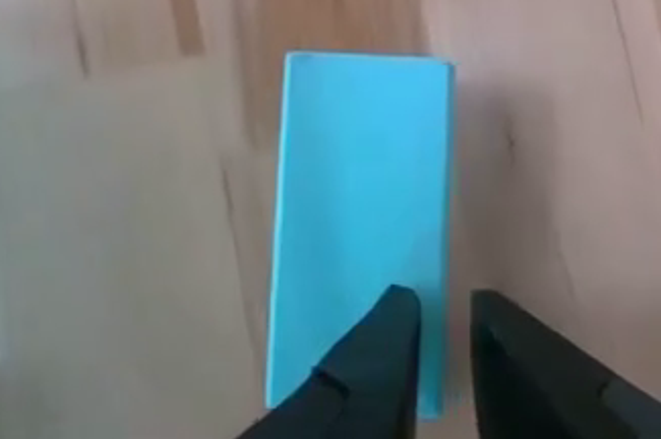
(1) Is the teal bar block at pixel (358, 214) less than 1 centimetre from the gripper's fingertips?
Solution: nope
